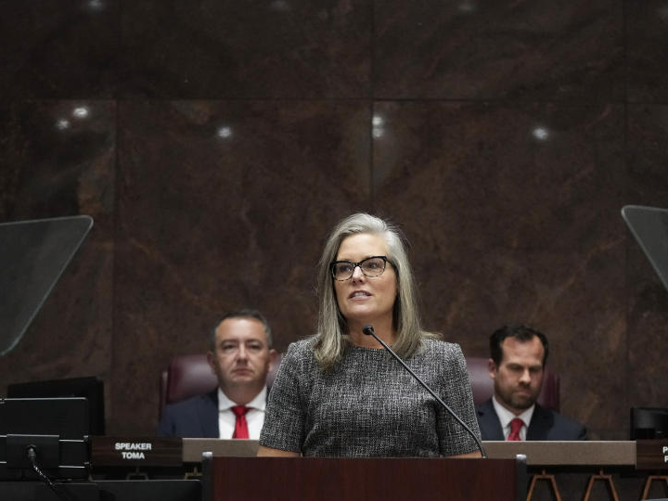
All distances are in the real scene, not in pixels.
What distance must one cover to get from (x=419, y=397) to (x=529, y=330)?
463 cm

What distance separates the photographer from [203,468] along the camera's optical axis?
14.3 ft

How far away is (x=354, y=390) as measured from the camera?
17.1 ft

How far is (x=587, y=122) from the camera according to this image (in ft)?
38.1

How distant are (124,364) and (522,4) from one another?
8.74 feet

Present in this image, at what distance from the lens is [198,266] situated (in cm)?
1159

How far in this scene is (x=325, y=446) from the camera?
5150 mm

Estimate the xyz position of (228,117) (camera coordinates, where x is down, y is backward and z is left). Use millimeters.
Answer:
(-663, -11684, 524)

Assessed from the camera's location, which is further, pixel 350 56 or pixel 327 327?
pixel 350 56

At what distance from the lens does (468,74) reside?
38.2 ft

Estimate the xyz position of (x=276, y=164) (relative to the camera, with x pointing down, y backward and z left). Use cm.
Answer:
(-43, -1166, 29)

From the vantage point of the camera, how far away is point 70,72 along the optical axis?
38.4 ft

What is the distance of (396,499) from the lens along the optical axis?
4335 millimetres

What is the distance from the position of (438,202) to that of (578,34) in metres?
1.09

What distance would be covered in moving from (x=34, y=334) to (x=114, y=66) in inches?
54.9

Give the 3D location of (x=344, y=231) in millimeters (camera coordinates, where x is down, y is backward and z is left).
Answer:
(-44, -5422, -25)

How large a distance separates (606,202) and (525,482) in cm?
730

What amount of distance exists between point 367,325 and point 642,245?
82 centimetres

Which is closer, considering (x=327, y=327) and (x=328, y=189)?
(x=327, y=327)

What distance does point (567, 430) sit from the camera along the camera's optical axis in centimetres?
938
